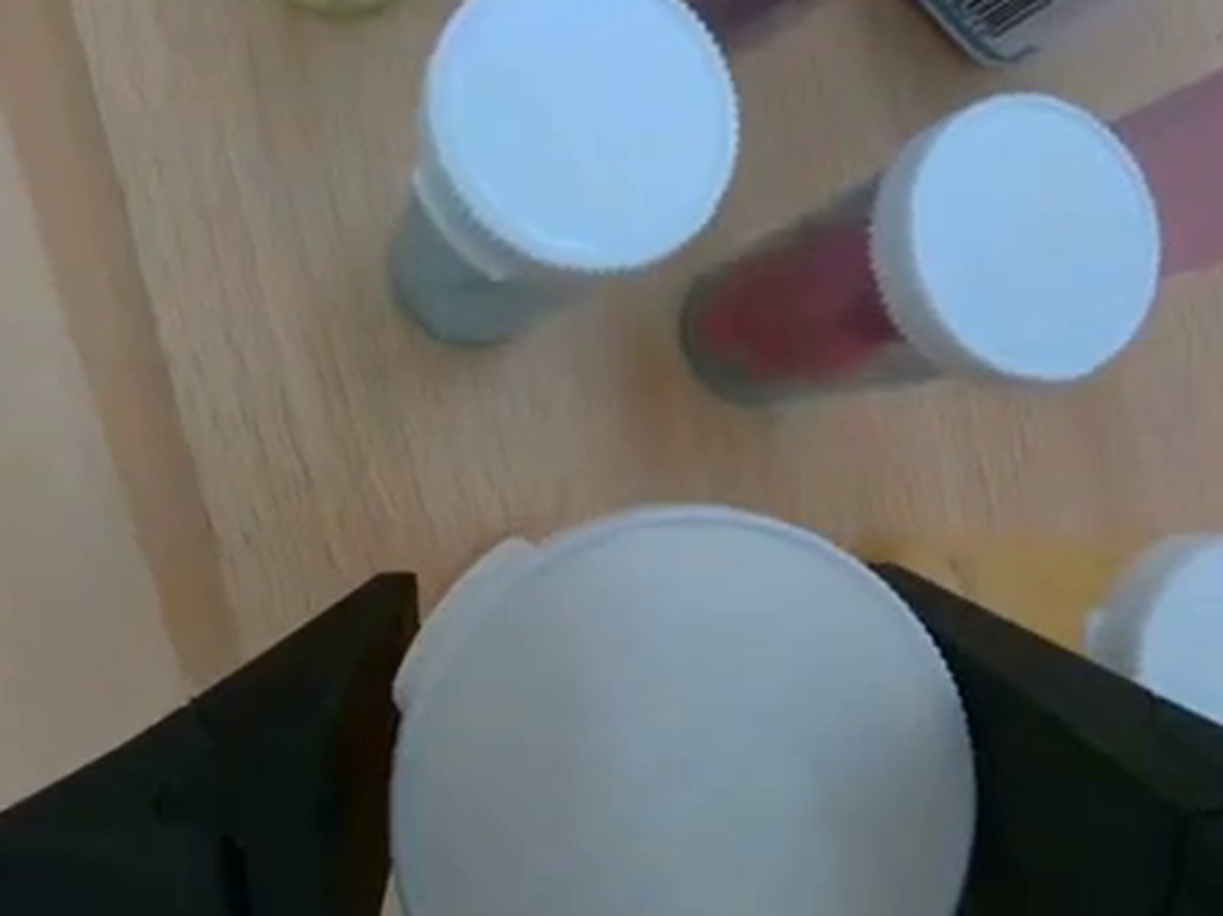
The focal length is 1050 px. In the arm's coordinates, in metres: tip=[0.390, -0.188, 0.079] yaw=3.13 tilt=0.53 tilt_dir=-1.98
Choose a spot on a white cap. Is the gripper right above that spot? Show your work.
White cap: at (687, 788)
Spot straight below the gripper: (640, 612)
Offset right in the image ≈ -0.006 m (measured parallel to the ground, though from here the point appears right of the landing spot)
Offset up in the image ≈ -0.013 m
Image right, in the arm's axes = (cos(yaw), sin(yaw)) = (cos(3.13), sin(3.13)) = (-1.000, 0.012)
Image up, in the arm's axes = (-sin(yaw), cos(yaw)) = (-0.012, -1.000)
Move = offset right · image right + offset up · image up = -0.006 · (-1.000, 0.012) + (-0.013) · (-0.012, -1.000) = (0.006, 0.013) m
New position = tip + move = (0.390, -0.188) + (0.006, 0.013) = (0.396, -0.175) m
Length of the move = √(0.006² + 0.013²) = 0.014 m
Lined up (within 0.02 m)? 0.014 < 0.02, so yes
